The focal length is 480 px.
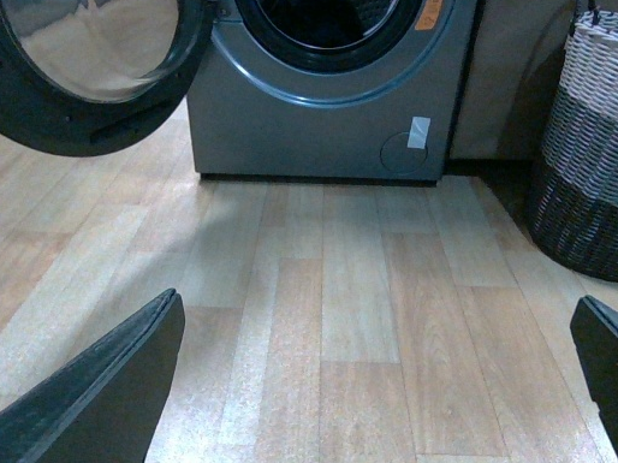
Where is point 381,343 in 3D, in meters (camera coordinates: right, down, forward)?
(0.121, 0.185, 0.796)

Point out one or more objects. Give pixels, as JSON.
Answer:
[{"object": "washing machine", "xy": [319, 129]}]

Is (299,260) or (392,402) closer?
(392,402)

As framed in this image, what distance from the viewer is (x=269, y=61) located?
3.243ft

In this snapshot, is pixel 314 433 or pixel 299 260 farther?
pixel 299 260

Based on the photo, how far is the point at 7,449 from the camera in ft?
0.206

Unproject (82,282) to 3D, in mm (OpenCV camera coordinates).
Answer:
(-414, 92, 895)

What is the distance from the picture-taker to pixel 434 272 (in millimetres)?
951

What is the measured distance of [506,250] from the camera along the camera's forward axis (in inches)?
39.85

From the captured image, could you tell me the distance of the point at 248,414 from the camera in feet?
2.223

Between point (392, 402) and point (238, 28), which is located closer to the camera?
point (392, 402)

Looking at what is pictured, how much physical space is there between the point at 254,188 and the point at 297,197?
112mm

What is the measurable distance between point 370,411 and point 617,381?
64.2 cm

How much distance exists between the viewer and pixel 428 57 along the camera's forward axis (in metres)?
0.972

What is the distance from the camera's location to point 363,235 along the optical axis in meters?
1.042

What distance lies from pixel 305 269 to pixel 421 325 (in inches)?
9.67

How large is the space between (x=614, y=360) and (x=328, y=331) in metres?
0.742

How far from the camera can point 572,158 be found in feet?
2.846
